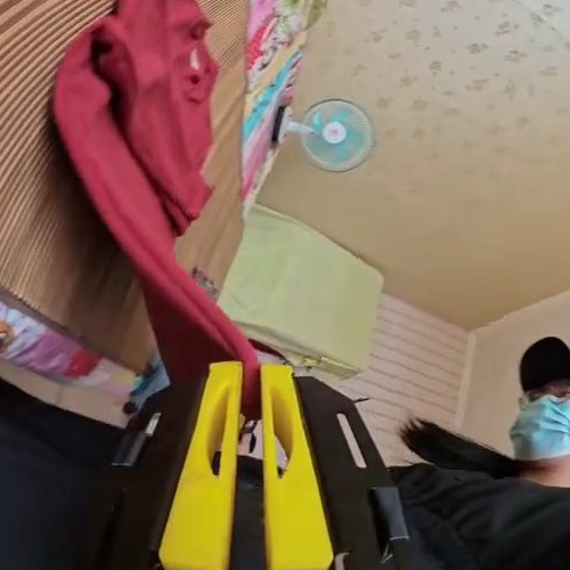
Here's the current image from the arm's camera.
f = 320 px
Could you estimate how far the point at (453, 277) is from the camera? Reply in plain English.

The point at (453, 277) sits about 2.54 m away.

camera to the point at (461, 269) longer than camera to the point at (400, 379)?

No

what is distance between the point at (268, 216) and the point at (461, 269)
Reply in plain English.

Approximately 1.57 m.

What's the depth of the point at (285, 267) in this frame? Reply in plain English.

Estimated at 2.46 m.

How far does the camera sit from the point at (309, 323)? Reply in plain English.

2.43 m or so.

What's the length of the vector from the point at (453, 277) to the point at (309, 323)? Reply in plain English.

That's roughly 1.28 m.

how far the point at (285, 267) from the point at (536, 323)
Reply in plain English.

Around 2.17 m, point to point.

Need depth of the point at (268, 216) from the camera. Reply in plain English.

The camera is 2.52 m from the point at (268, 216).

